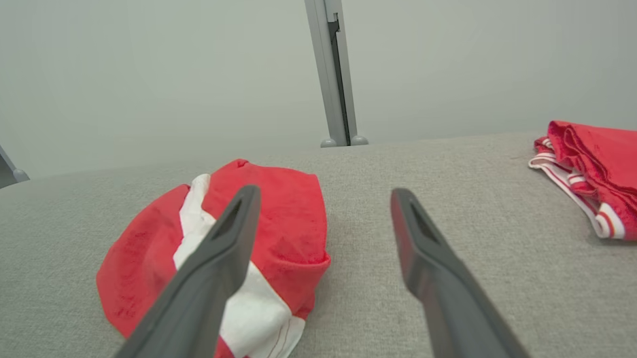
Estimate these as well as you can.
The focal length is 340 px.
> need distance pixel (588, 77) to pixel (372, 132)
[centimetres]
41.8
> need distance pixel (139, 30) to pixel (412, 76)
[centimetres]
57.9
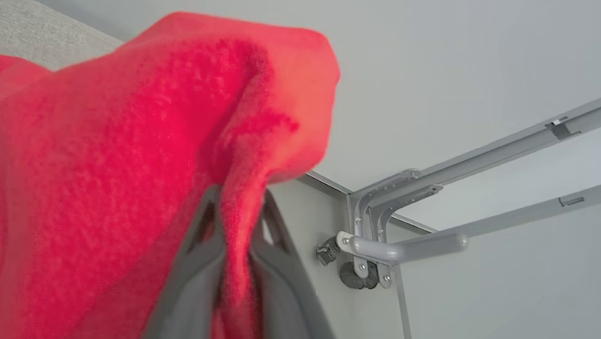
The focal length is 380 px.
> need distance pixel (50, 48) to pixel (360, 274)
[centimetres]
73.9
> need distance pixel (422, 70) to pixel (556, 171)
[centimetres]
37.9
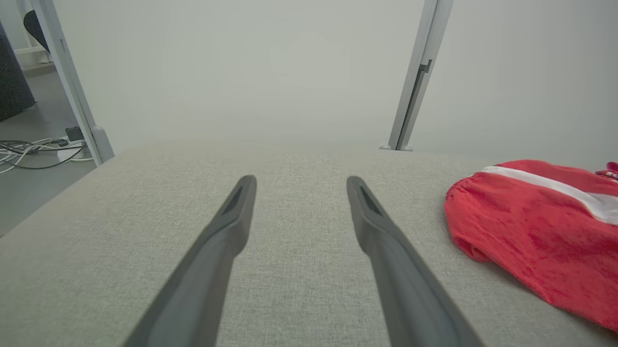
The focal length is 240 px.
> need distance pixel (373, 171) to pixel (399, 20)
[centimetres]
44.6
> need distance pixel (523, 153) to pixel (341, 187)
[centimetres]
79.1
